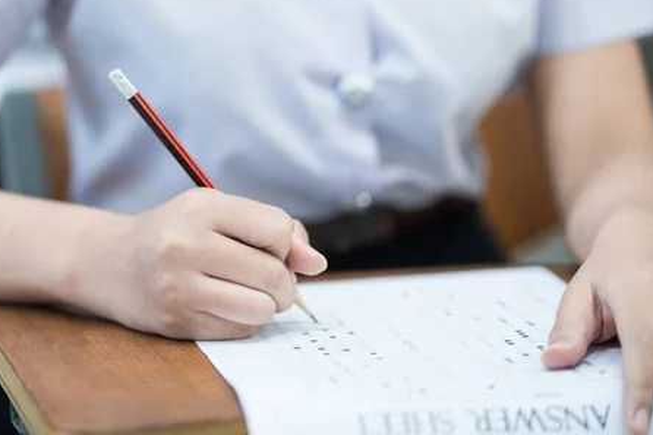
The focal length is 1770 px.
> At what distance from the camera does the pencil at (173, 145) appear in cm? Number only.
90.8
> Teleop here, how wide is the pencil at (173, 145) so I can set the jaws in cm? Number only.
0.7
